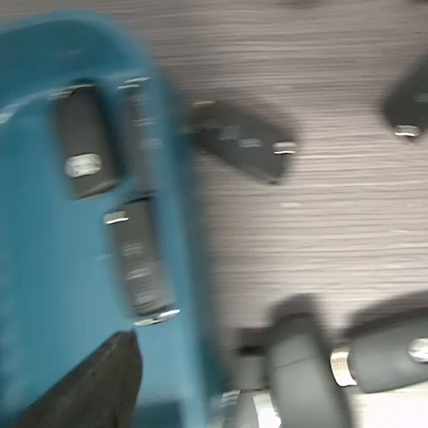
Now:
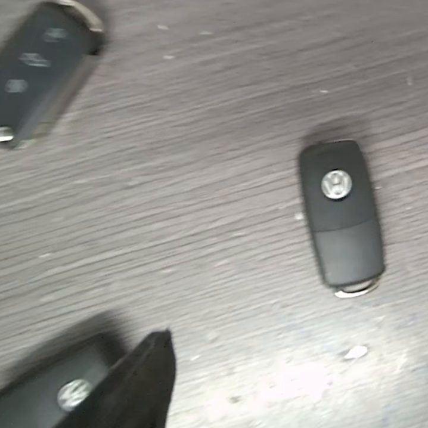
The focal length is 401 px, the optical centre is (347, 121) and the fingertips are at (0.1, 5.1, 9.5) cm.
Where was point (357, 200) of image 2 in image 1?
out of view
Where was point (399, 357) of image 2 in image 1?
out of view
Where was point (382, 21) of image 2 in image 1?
out of view
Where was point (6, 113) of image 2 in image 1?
[412, 116]
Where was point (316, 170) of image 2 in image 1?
out of view
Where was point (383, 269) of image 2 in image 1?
out of view
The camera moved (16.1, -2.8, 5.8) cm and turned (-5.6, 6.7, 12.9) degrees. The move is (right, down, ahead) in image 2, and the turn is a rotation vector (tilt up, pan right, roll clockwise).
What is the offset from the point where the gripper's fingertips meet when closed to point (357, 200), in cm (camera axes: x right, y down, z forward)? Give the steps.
Match in image 1: out of view, so can't triangulate
Depth by eye ≈ 18.4 cm
Right of the camera ≈ 0.5 cm
Down from the camera ≈ 3.4 cm
Offset = (right, down, depth) - fingertips = (0.5, 3.4, 18.4) - (0.1, 5.1, 9.5) = (0.4, -1.7, 8.9) cm
Between the fingers? no
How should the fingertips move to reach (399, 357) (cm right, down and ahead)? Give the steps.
Match in image 1: out of view, so can't triangulate
Depth by eye ≈ 19.7 cm
Right of the camera ≈ 2.6 cm
Down from the camera ≈ 10.8 cm
Offset = (right, down, depth) - fingertips = (2.6, 10.8, 19.7) - (0.1, 5.1, 9.5) = (2.5, 5.7, 10.2) cm
Between the fingers? no
